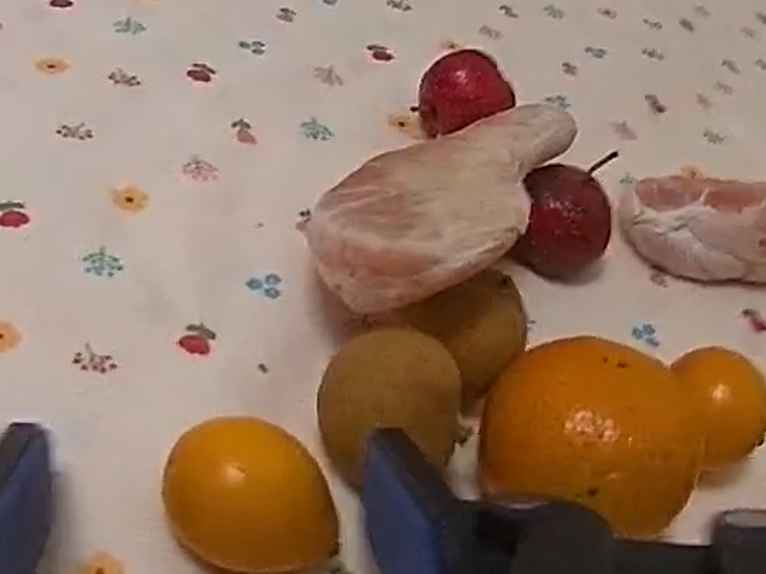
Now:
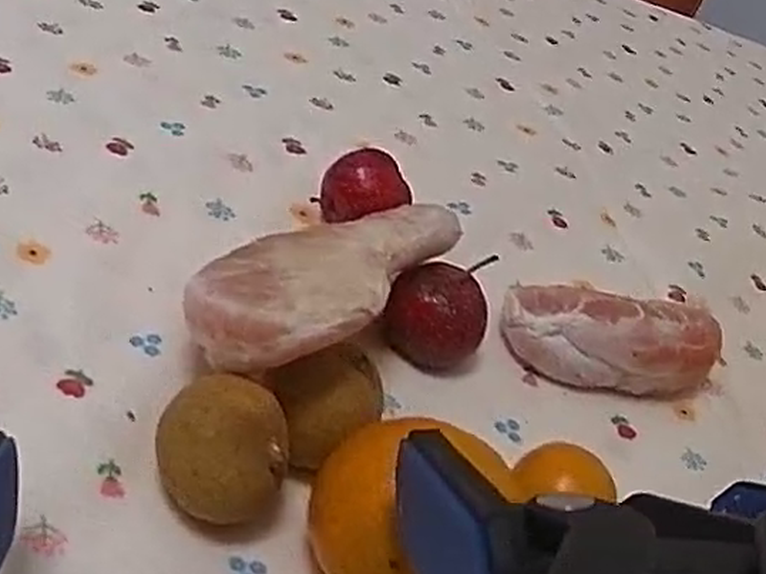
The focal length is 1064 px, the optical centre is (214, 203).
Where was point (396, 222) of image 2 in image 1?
[511, 127]
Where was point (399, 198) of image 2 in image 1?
[503, 100]
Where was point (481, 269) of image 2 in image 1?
[601, 168]
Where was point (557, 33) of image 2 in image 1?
out of view
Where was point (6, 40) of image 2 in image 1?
out of view
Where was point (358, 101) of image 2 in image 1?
out of view
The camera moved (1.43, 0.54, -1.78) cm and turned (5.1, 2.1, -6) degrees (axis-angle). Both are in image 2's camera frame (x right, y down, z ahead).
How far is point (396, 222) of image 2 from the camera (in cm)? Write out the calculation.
Same point in image 1: (511, 127)
Lens distortion: too large to triangulate
Depth by eye ≈ 24.2 cm
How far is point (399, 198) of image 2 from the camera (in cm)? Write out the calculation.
Same point in image 1: (503, 100)
Lens distortion: too large to triangulate
Depth by eye ≈ 27.3 cm
